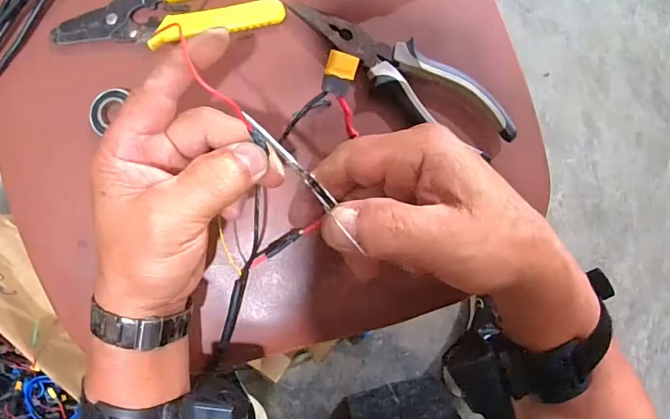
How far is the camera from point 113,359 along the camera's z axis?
0.230 meters

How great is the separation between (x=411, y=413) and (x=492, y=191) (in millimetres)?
564

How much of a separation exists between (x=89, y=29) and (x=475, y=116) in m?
0.264

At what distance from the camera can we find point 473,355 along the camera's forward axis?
0.276 meters

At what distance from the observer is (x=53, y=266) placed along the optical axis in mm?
299

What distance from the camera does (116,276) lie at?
21.5 cm

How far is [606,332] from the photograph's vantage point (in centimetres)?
24.9

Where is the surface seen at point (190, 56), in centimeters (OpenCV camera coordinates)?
(-6.3, -7.2, 20.8)

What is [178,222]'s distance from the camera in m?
0.210

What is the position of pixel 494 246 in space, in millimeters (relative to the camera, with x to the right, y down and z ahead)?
(73, 15, 209)

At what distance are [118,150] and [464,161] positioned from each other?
0.529 feet

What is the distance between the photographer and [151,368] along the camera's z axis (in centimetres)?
24.2

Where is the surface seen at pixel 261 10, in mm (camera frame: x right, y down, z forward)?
(-41, -130, 293)

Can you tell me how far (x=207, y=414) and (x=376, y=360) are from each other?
1.922ft

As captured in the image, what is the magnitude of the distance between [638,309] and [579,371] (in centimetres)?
77.9

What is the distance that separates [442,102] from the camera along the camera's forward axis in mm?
303

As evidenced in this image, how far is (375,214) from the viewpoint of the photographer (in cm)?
20.3
